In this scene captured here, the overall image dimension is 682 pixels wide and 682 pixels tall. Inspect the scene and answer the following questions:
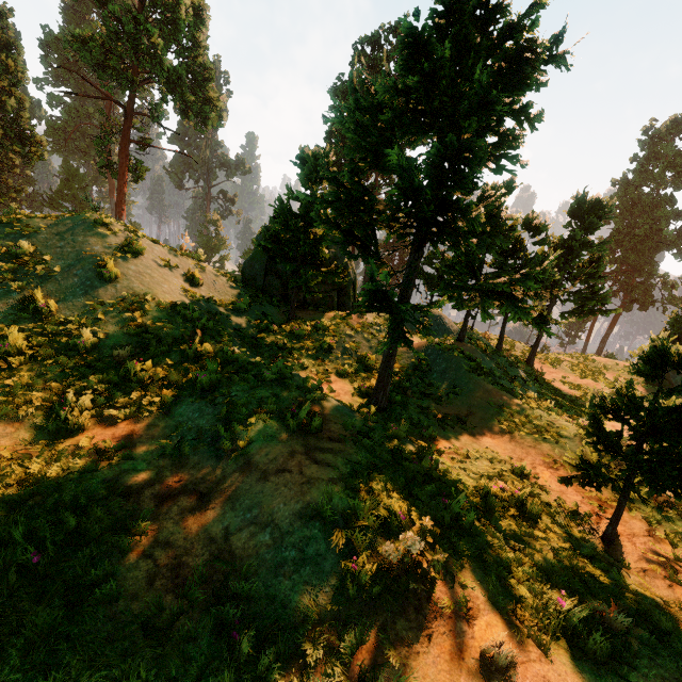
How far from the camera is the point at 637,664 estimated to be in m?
4.02

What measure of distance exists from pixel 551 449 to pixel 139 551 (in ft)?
29.5

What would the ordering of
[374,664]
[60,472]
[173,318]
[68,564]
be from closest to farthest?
1. [374,664]
2. [68,564]
3. [60,472]
4. [173,318]

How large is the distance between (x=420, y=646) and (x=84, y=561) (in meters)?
3.80

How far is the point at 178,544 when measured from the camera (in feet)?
14.1

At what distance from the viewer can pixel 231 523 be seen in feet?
14.6

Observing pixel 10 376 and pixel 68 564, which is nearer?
pixel 68 564

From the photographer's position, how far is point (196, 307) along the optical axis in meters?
10.2

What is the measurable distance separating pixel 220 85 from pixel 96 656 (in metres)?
94.5

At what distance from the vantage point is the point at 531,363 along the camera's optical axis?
77.9ft

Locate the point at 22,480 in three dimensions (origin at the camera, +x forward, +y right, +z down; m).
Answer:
(4.77, -4.45, 1.95)

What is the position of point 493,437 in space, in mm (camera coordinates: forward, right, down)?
(9227, 4138, 2609)

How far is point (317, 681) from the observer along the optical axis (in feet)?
10.5

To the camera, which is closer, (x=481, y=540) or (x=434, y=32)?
(x=481, y=540)

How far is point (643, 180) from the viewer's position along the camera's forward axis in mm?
52094

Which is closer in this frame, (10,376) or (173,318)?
(10,376)

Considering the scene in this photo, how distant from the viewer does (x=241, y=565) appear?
4094 mm

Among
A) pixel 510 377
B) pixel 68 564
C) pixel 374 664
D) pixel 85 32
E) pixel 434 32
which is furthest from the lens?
pixel 85 32

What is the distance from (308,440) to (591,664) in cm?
441

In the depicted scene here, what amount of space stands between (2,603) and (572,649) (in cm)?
617

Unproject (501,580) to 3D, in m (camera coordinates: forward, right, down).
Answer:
(4.54, 2.14, 3.19)

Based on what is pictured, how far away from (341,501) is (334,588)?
97 cm

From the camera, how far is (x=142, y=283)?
9.58 meters
